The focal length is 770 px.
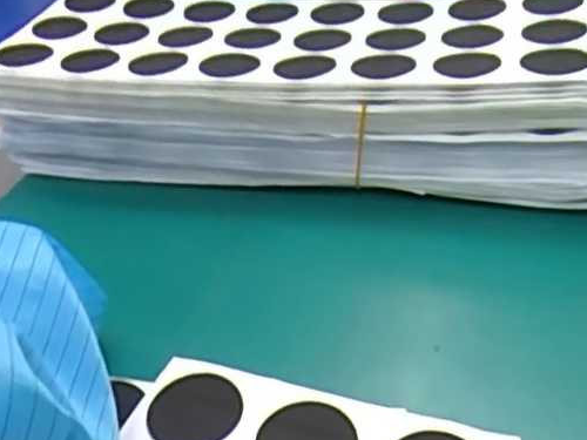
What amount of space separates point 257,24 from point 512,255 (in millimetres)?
190

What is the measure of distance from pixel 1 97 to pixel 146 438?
0.725ft

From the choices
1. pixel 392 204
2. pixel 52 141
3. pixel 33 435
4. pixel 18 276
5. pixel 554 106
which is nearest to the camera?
pixel 33 435

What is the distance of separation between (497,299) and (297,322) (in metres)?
0.102

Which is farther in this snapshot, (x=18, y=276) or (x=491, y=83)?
(x=491, y=83)

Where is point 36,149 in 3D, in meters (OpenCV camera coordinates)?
(-0.133, -0.037, 0.399)

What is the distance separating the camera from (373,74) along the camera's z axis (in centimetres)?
35.0

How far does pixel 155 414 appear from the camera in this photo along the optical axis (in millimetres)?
243

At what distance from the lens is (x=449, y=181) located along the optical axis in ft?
1.143

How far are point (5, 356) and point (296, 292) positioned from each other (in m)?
0.226

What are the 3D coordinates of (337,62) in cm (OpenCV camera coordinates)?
(2.1, -7.4, 36.3)

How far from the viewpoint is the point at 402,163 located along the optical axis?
351 mm

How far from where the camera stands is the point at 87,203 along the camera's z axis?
404 millimetres

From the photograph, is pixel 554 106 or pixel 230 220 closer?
pixel 554 106

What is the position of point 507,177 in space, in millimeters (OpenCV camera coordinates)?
(95, -19, 339)

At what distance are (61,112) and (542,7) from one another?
0.245 m

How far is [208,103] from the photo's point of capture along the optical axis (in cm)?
36.0

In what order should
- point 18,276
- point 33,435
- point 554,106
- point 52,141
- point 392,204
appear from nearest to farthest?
1. point 33,435
2. point 18,276
3. point 554,106
4. point 392,204
5. point 52,141

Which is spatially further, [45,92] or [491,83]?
[45,92]

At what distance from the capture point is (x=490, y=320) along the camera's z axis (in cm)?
34.5

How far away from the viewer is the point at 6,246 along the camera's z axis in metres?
0.229

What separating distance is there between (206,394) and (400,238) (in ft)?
0.434

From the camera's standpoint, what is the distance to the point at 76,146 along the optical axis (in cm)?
38.8
